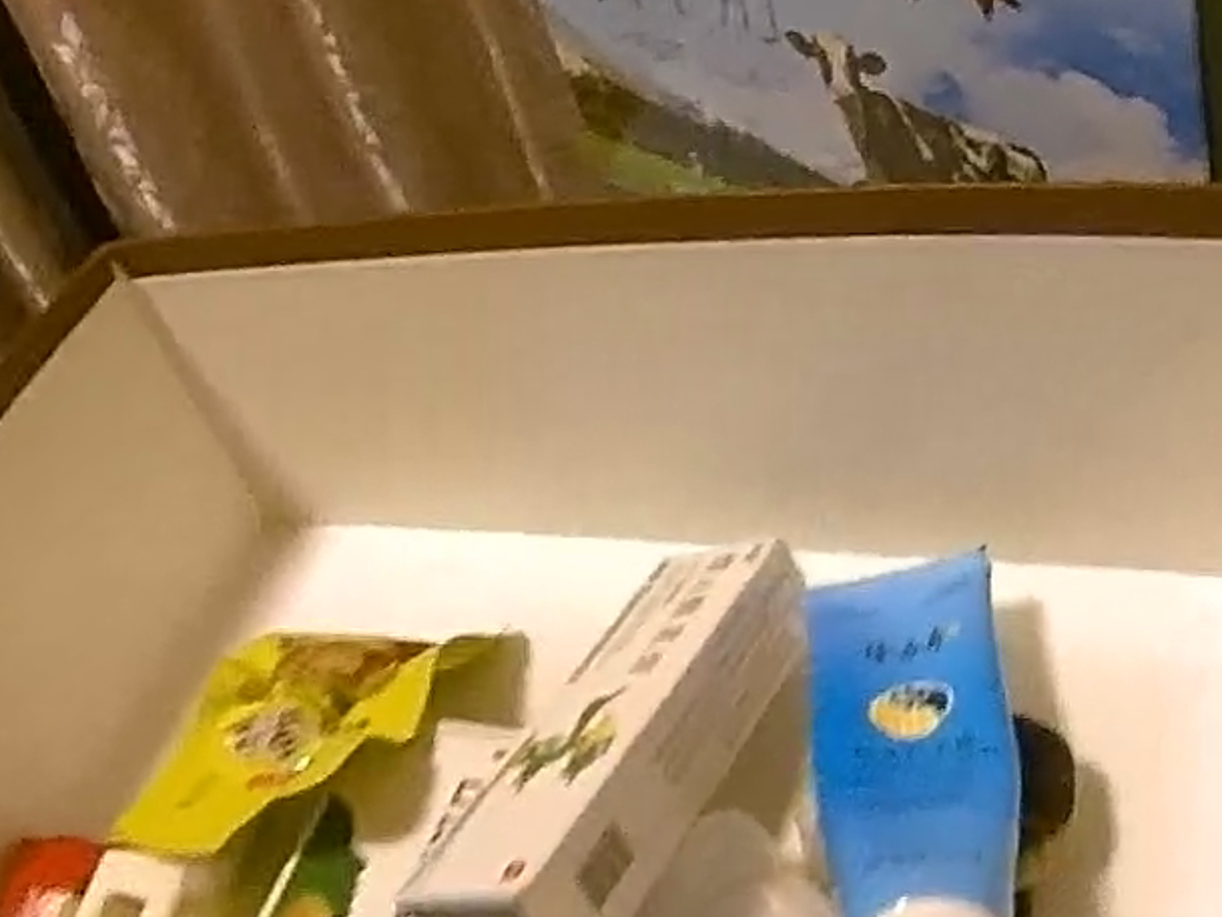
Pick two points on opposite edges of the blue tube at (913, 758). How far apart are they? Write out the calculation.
Physical size ≈ 4.2 cm
Edge pixels: (814, 770), (1015, 746)
Size in the image = √((1015 - 814)² + (770 - 746)²) = 202 px
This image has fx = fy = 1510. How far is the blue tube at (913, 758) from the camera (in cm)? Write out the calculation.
Depth = focal length × physical size / size in the image = 1510 × 4.2 / 202 = 31.4 cm
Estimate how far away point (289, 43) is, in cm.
136.1
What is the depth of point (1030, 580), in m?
0.383
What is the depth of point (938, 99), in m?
0.366
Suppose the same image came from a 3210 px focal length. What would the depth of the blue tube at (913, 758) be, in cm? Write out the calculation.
Depth = focal length × physical size / size in the image = 3210 × 4.2 / 202 = 66.7 cm
